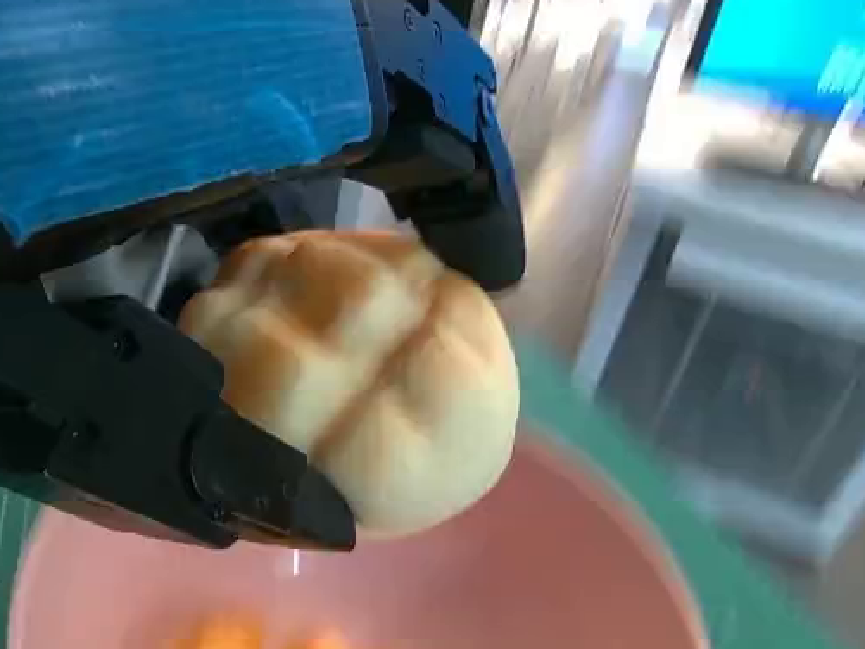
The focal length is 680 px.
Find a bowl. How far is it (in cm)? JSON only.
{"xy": [546, 598], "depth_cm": 24.3}
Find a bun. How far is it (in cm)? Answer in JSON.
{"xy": [365, 352], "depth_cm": 11.4}
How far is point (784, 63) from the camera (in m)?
0.90
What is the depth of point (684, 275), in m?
0.99
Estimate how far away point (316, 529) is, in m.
0.11
